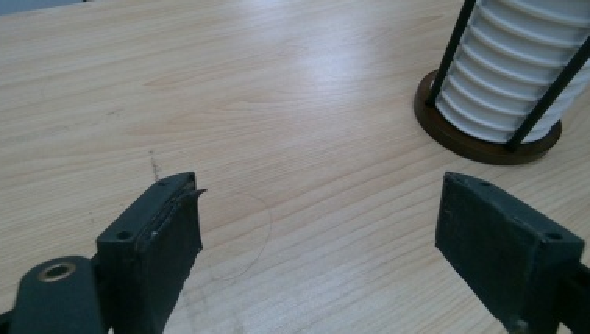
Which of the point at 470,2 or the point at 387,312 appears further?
the point at 470,2

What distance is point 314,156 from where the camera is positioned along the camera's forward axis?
24.5 centimetres

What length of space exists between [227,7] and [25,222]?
0.294 metres

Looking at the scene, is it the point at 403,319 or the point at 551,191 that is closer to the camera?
the point at 403,319

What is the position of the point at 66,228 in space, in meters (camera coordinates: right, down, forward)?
(-0.140, 0.038, 0.201)

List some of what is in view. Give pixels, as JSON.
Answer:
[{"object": "black wire holder", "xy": [537, 113]}]

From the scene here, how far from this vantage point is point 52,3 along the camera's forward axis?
1161mm

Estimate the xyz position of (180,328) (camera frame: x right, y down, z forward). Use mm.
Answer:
(-58, 82, 168)

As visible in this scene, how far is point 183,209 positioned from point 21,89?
0.296 metres

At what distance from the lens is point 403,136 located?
262mm

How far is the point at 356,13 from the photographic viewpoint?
382 mm

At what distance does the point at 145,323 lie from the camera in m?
0.067

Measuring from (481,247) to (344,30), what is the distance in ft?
1.044

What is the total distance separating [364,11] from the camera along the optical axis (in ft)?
1.266

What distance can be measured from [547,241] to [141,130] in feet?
0.838

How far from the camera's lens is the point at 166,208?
0.078 meters

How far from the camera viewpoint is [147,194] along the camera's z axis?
0.083 meters

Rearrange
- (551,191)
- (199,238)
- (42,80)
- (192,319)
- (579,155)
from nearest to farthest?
(199,238), (192,319), (551,191), (579,155), (42,80)
